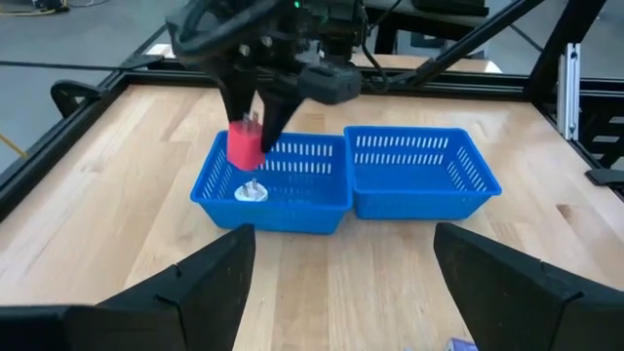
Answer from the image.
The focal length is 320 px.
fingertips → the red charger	213 mm
